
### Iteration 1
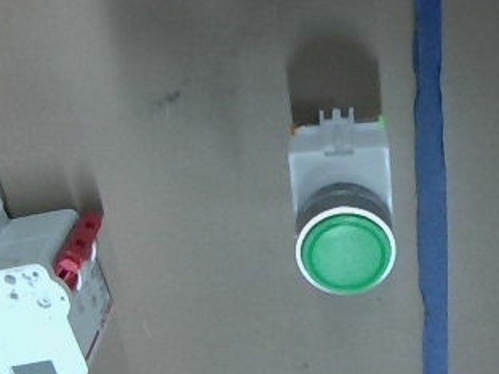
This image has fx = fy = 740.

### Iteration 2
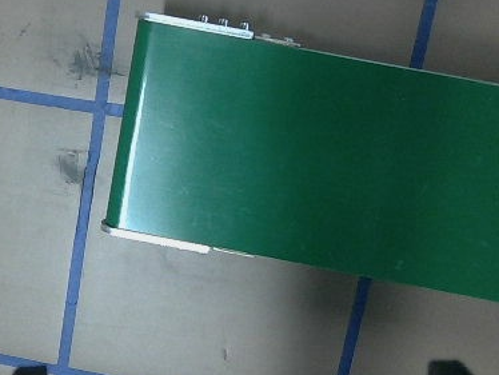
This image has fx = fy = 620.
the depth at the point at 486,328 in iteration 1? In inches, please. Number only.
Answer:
10.9
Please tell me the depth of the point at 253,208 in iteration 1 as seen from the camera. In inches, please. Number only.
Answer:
10.2
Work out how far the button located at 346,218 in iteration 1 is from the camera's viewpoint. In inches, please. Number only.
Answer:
7.6
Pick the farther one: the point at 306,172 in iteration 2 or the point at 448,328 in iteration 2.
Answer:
point at 448,328 in iteration 2
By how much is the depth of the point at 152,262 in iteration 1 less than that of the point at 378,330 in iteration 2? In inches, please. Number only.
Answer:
10.5
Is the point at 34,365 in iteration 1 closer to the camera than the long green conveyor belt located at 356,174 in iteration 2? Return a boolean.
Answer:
True
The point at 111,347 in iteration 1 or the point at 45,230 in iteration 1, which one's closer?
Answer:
point at 45,230 in iteration 1
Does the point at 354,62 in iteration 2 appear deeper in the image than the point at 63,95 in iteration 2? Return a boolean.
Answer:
False
